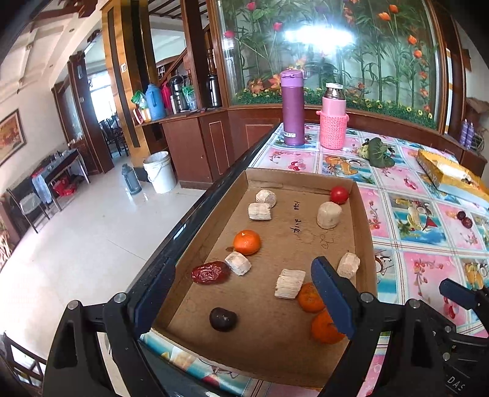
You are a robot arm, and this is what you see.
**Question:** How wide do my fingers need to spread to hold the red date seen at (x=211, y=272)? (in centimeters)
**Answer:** It's about 2.5 centimeters across.

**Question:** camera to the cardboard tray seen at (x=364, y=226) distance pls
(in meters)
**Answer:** Somewhere near 0.212 meters.

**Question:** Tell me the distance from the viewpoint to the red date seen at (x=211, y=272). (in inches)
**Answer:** That's 7.8 inches.

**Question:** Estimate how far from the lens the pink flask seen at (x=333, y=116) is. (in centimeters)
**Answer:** 41.6 centimeters from the camera.

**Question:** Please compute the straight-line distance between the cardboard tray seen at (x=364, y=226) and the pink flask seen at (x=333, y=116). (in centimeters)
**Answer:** ~34.2 centimeters

